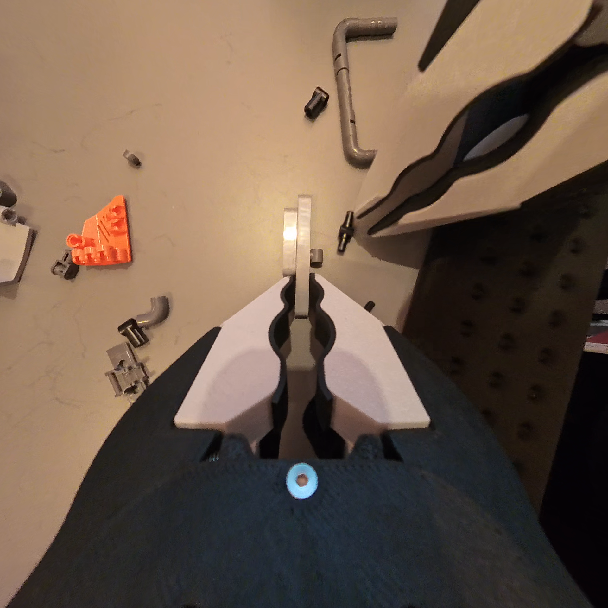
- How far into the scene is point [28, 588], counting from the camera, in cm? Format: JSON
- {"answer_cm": 4.0}
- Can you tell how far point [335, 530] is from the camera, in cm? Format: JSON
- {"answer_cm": 4.3}
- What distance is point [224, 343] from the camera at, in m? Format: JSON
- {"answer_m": 0.087}
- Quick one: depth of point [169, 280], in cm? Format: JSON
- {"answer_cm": 15.1}
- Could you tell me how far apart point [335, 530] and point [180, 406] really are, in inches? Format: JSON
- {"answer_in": 1.8}
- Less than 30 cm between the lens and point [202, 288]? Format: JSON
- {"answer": true}
